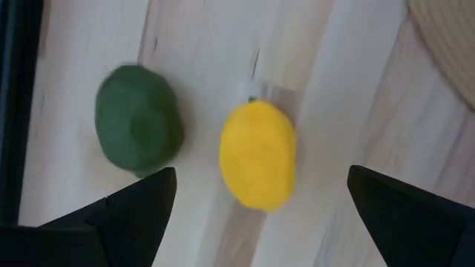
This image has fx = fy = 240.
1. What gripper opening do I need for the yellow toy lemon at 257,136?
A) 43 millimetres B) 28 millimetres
A
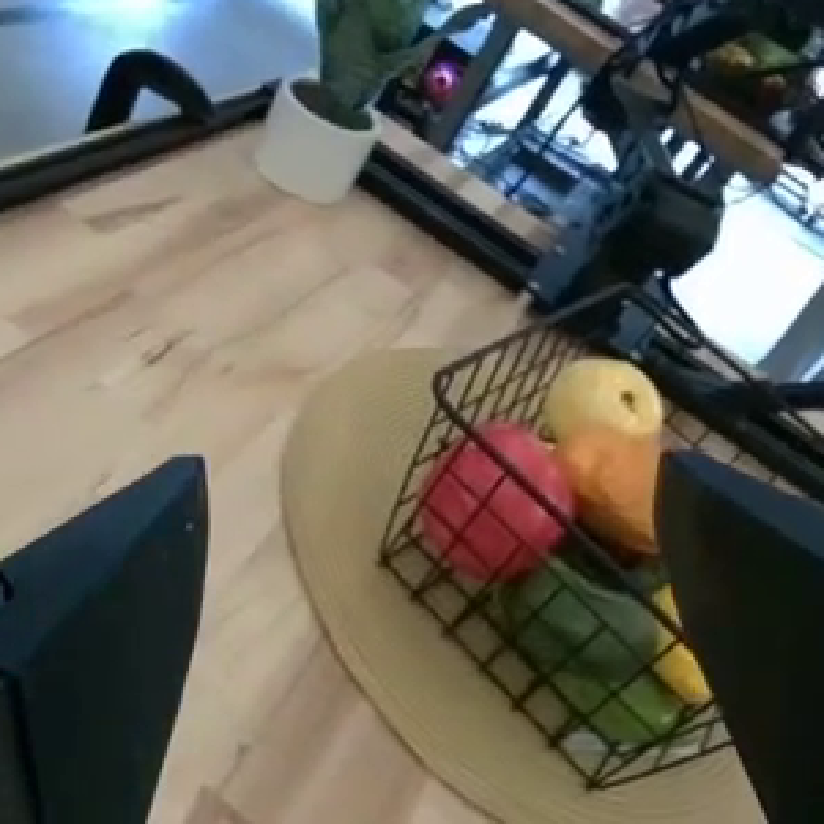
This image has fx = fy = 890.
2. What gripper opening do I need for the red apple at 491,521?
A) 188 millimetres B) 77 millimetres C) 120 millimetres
B
